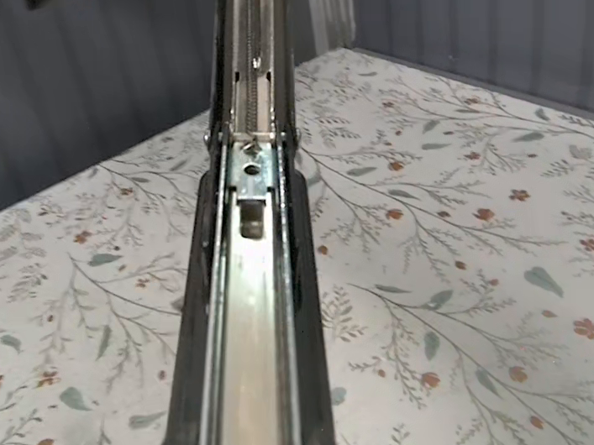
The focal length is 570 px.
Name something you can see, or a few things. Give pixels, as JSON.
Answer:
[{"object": "stapler", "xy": [249, 343]}]

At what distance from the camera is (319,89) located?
0.738m

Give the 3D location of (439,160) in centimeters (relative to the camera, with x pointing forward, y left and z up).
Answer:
(57.5, -13.9, 6.1)

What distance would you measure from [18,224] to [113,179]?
110mm

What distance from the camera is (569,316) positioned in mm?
410

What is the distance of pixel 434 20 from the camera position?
2.445 ft

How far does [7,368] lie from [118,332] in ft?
0.289

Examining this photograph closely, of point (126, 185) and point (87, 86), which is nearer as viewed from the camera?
point (126, 185)

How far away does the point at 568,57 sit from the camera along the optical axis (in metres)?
0.627

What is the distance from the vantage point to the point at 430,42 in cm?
76.6

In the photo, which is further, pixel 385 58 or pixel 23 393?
pixel 385 58

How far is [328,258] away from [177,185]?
208 mm

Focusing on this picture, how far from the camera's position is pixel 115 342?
17.68 inches

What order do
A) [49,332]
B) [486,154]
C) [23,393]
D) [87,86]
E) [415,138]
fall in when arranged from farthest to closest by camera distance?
[87,86]
[415,138]
[486,154]
[49,332]
[23,393]

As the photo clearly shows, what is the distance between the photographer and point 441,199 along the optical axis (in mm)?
528

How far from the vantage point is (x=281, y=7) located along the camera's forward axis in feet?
0.361

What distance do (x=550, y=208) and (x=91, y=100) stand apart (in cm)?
53.0

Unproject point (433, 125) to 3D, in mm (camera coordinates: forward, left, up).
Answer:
(624, -146, 103)
